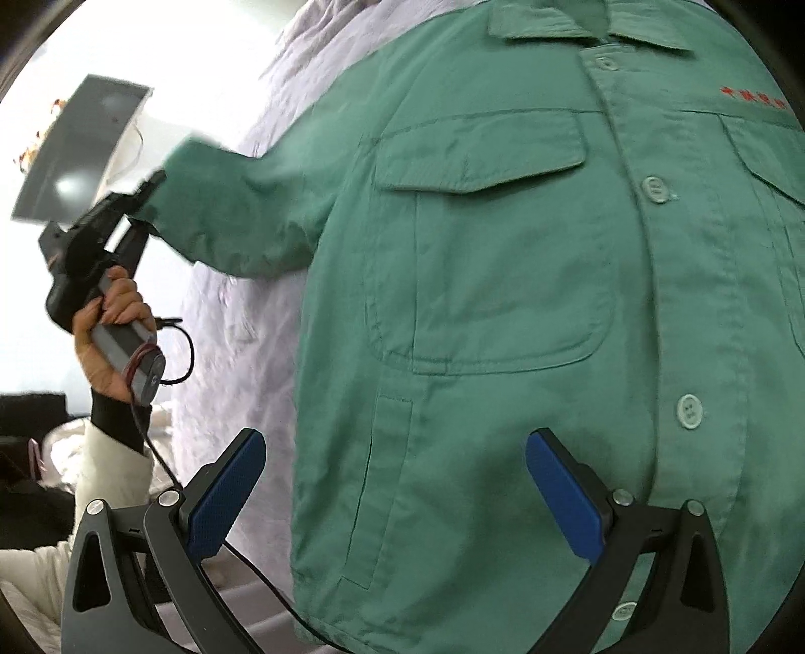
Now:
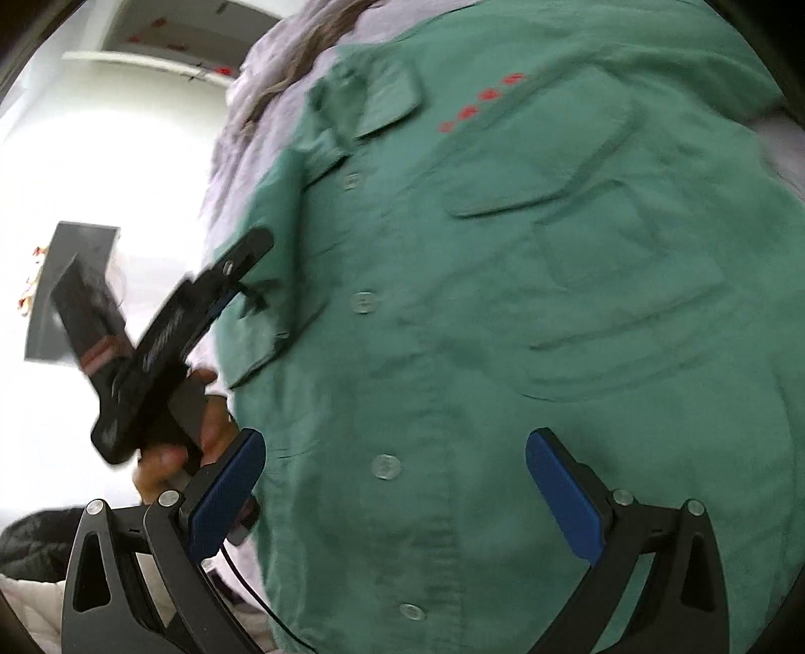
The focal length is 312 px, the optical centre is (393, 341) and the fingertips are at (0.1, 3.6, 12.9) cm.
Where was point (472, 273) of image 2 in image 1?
[766, 229]
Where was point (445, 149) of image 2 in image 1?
[731, 107]
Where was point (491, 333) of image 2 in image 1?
[783, 293]
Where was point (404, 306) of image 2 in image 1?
[710, 220]
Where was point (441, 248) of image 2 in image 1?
[737, 187]
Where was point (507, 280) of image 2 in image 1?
[790, 254]
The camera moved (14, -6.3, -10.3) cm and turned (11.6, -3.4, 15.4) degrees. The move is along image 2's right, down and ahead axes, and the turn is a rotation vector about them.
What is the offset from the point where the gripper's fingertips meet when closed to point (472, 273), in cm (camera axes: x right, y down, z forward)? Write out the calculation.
In image 1: (766, 229)
Lens distortion: too large to triangulate
Depth ~ 16.6 cm
Right of the camera ~ 4.4 cm
Down from the camera ~ -3.8 cm
Offset = (right, down, depth) - fingertips = (4.4, -3.8, 16.6) - (0.1, 3.6, 12.9) = (4.3, -7.4, 3.7) cm
Between the fingers? no
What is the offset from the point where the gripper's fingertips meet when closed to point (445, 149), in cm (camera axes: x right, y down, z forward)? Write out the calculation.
In image 1: (731, 107)
Lens distortion: too large to triangulate
Depth ~ 17.6 cm
Right of the camera ~ 3.4 cm
Down from the camera ~ -12.7 cm
Offset = (right, down, depth) - fingertips = (3.4, -12.7, 17.6) - (0.1, 3.6, 12.9) = (3.3, -16.3, 4.7) cm
Between the fingers? no
